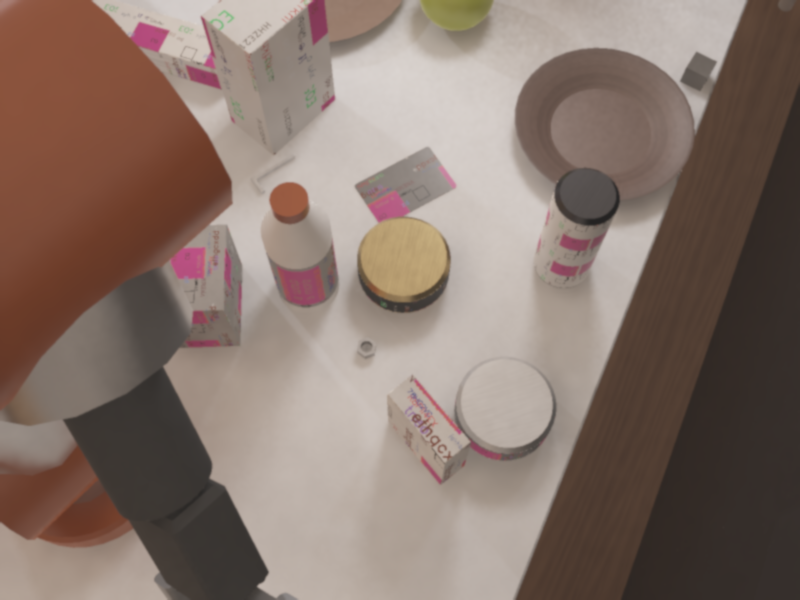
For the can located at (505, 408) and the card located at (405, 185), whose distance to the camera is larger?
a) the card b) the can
a
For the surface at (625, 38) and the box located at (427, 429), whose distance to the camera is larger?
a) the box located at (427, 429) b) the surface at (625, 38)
b
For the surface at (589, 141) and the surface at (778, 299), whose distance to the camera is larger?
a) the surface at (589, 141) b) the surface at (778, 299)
b
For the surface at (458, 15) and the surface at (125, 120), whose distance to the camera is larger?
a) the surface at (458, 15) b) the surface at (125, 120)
a
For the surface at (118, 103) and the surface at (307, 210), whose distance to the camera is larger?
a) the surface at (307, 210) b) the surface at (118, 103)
a
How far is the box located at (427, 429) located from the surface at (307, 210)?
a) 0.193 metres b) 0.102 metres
a
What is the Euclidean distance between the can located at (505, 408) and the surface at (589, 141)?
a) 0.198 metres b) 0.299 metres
b
